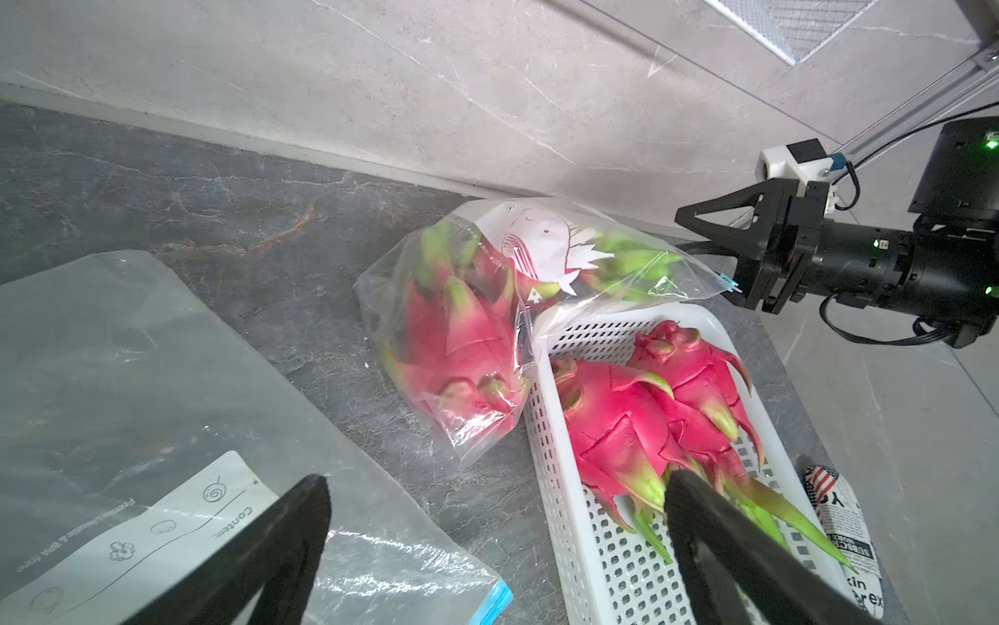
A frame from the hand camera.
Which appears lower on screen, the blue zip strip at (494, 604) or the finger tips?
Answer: The blue zip strip at (494, 604).
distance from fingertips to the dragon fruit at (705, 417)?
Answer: 28.9 cm.
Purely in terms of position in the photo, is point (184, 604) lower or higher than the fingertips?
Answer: Lower.
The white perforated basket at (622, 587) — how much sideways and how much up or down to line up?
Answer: Right: 11.6 cm / down: 28.4 cm.
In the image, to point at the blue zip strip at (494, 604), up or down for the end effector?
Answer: Down.
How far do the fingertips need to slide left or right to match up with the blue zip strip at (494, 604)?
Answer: Left: 0.3 cm.
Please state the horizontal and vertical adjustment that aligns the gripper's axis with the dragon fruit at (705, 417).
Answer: Right: 18.5 cm / down: 14.1 cm.
